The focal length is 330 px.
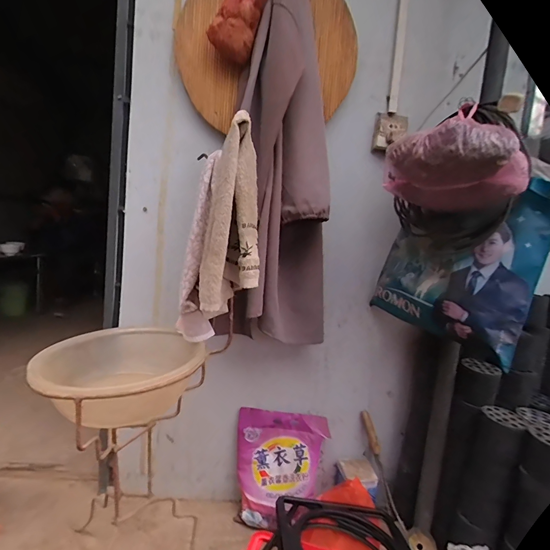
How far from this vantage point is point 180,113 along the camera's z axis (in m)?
0.98

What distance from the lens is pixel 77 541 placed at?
89.5cm

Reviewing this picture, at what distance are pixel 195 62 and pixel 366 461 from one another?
1.32 metres

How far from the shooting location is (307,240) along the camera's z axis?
3.047 ft

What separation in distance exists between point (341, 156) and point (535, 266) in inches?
26.84

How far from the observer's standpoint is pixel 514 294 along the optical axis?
70.1 cm

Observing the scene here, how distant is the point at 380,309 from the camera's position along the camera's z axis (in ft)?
3.28

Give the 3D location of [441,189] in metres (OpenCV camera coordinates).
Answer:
(0.352, -0.182, 0.705)

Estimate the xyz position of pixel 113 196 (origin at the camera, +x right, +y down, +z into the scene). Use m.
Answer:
(-0.476, -0.232, 0.982)

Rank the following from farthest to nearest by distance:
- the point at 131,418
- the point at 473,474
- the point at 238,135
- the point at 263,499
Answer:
the point at 263,499
the point at 473,474
the point at 131,418
the point at 238,135

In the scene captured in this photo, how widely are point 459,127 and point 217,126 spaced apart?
62.7 centimetres

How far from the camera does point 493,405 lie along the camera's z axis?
2.814 feet

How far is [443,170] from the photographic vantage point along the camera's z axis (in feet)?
2.15

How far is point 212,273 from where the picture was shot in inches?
24.50

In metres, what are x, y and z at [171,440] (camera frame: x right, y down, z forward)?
(-0.334, 0.535, 1.074)

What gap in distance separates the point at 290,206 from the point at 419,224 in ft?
1.11

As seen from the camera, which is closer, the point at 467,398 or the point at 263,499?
the point at 467,398

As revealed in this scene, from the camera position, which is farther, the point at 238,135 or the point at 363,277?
the point at 363,277

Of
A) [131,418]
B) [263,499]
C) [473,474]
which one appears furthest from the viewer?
[263,499]

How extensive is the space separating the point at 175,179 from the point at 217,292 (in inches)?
19.58

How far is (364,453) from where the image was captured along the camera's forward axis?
108.4cm

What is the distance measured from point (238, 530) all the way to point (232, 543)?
0.04 meters

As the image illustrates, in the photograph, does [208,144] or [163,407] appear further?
[208,144]
